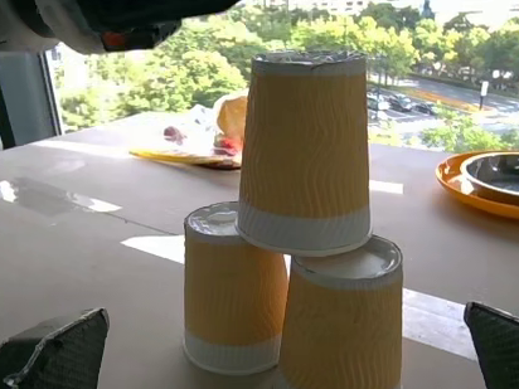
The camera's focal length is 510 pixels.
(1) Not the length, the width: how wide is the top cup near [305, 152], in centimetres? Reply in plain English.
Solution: Measured across, the top cup near [305, 152] comes to 5.4 centimetres.
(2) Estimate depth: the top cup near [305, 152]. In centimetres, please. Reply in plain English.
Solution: Along the camera's viewing axis, the top cup near [305, 152] is 21.1 centimetres out.
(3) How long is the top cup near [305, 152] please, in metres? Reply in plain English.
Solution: The maximum extent of the top cup near [305, 152] is roughly 0.087 metres.
